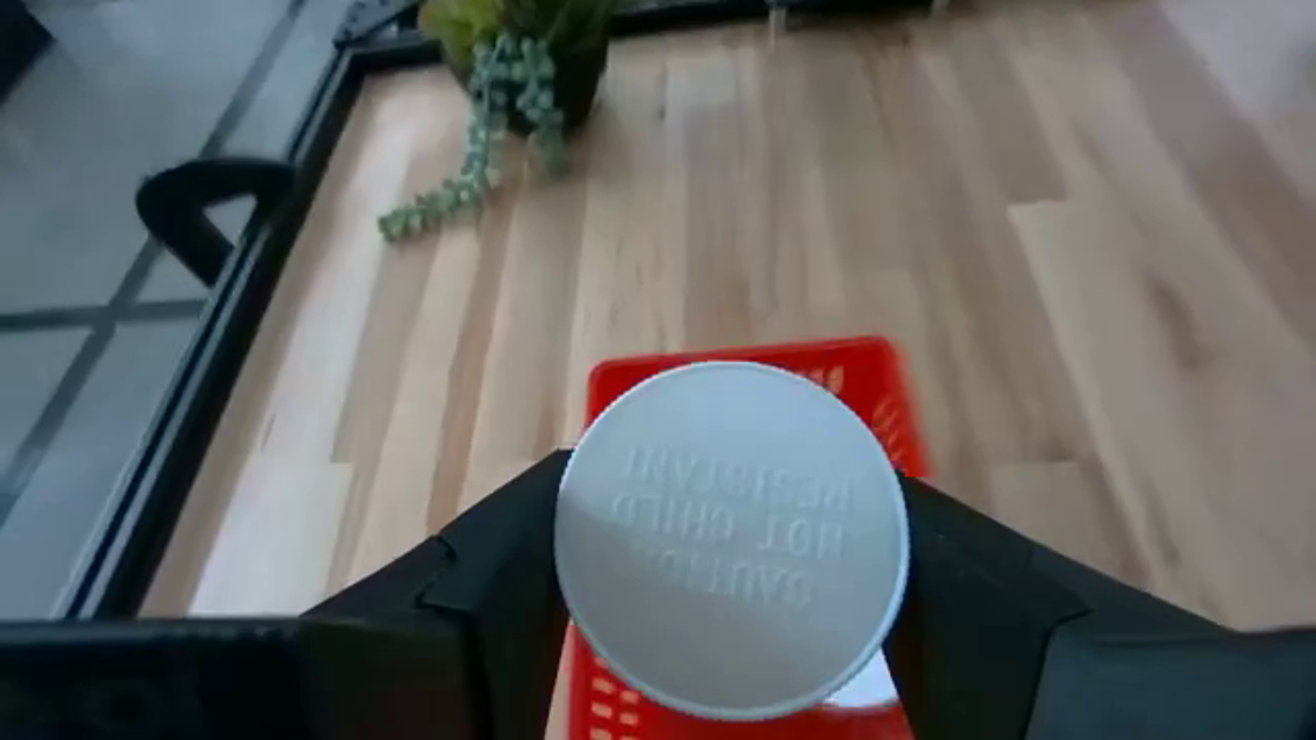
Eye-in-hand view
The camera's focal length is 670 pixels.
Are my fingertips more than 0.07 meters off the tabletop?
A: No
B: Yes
B
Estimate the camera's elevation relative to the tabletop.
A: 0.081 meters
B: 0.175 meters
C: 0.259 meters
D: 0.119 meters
C
